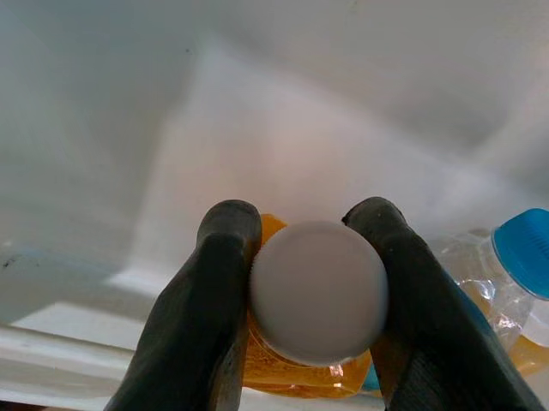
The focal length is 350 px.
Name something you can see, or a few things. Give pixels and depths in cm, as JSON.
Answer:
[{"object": "orange juice bottle", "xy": [312, 296], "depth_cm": 6.8}]

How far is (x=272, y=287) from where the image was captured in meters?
0.069

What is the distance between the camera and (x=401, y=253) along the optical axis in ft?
0.234

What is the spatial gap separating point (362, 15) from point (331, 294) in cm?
8.5

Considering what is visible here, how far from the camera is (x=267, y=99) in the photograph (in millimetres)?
119

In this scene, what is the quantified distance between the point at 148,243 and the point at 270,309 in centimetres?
11.0

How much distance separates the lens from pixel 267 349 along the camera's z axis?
76 millimetres

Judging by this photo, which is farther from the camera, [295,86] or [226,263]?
[295,86]

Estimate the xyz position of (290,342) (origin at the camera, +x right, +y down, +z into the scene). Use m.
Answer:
(0.003, 0.027, 0.066)

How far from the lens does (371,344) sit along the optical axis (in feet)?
0.225

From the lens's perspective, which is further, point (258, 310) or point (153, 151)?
point (153, 151)

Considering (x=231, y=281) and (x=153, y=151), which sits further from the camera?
(x=153, y=151)

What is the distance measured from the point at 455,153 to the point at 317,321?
0.380 ft

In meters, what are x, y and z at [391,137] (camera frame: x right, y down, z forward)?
(0.047, -0.026, 0.137)

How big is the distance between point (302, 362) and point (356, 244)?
0.026 m

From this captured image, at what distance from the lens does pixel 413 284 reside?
6.5cm

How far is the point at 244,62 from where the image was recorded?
109 millimetres

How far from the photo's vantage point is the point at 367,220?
87mm
